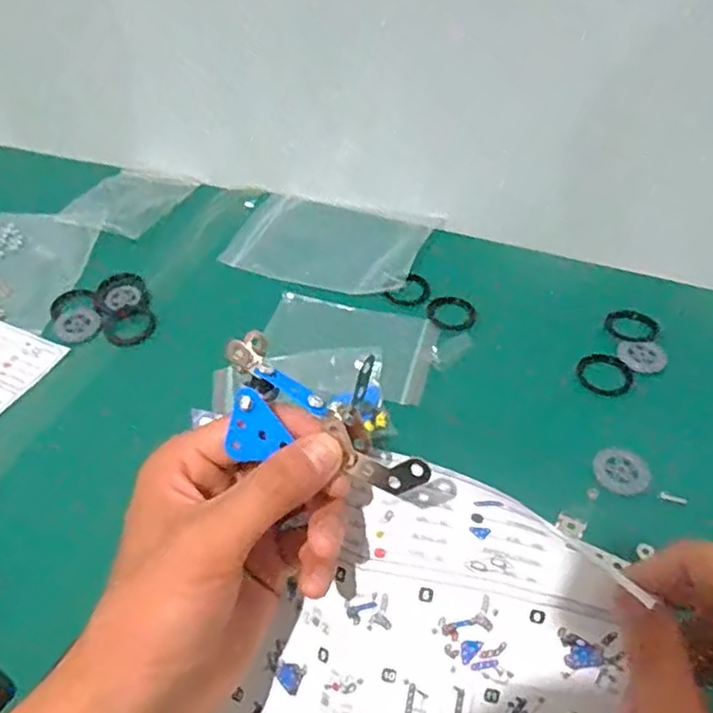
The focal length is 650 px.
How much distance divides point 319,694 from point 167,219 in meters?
0.46

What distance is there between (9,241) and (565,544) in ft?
1.82

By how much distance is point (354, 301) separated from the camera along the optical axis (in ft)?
1.73

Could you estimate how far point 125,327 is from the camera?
50.7 centimetres

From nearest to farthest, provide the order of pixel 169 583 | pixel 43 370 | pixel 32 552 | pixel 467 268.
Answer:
pixel 169 583 → pixel 32 552 → pixel 43 370 → pixel 467 268

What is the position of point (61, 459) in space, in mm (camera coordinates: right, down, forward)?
(-199, 70, 441)

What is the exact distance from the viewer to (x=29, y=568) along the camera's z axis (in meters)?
0.42

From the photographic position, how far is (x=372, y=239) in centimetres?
56.8

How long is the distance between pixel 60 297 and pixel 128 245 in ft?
0.25

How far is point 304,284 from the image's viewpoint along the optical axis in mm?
545

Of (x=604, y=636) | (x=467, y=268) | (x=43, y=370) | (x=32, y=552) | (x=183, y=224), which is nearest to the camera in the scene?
(x=604, y=636)

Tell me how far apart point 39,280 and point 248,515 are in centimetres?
41.5

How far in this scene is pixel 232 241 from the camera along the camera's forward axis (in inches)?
22.75

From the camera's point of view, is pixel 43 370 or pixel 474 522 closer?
pixel 474 522

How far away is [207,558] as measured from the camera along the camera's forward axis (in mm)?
224

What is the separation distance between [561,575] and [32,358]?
40.8 cm

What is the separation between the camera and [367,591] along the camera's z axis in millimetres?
272

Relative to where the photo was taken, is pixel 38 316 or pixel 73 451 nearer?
pixel 73 451

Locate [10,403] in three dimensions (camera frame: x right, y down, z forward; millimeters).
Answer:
(-243, 33, 457)

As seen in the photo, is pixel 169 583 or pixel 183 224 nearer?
pixel 169 583

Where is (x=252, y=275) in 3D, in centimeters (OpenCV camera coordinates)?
(-8.7, -6.8, 54.5)

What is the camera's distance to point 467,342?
491mm

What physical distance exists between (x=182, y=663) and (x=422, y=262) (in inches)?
15.22
